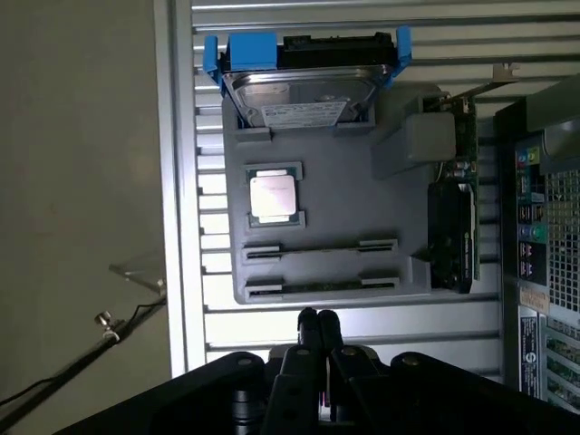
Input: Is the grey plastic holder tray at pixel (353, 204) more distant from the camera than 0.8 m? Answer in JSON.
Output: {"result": false}
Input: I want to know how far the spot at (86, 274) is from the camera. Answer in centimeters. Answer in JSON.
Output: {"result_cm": 122.9}
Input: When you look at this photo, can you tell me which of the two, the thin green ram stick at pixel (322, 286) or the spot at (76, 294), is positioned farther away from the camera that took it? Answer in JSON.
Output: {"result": "spot at (76, 294)"}
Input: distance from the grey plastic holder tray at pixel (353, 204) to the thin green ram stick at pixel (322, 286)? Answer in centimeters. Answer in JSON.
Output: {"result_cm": 8.6}
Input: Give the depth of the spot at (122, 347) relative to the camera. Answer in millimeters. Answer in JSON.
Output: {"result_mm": 1249}
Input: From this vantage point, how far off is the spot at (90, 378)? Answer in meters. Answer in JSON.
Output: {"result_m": 1.256}
